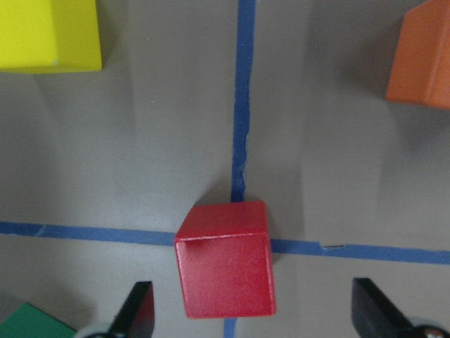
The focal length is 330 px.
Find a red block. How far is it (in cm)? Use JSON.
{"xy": [222, 241], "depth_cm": 16.7}
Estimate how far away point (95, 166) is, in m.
0.214
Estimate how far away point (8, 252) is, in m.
0.236
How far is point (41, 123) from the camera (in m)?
0.211
